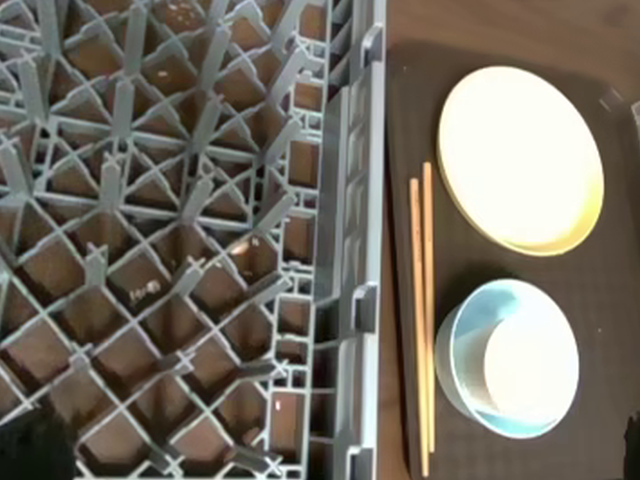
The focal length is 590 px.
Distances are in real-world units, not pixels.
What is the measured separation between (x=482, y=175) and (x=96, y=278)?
1.106 feet

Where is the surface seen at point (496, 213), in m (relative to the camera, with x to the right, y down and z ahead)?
(0.160, -0.024, 0.524)

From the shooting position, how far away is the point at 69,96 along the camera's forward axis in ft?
1.328

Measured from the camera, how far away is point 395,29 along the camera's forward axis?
1.787 feet

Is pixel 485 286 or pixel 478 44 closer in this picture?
pixel 485 286

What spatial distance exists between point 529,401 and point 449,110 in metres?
0.260

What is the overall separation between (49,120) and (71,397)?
0.184 metres

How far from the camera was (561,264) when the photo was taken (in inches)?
21.19

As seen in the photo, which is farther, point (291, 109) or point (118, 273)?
point (291, 109)

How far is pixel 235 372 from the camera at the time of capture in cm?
40.5

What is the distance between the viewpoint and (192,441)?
1.261ft

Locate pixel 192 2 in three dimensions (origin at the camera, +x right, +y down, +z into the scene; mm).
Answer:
(-101, -187, 463)

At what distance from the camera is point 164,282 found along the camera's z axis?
1.325 ft

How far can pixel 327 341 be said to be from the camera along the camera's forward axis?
407 millimetres

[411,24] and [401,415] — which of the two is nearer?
[401,415]

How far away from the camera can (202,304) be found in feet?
1.343

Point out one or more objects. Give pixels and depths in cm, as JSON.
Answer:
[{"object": "white cup", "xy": [530, 360], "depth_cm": 40.2}]

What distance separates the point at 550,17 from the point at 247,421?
1.712 ft
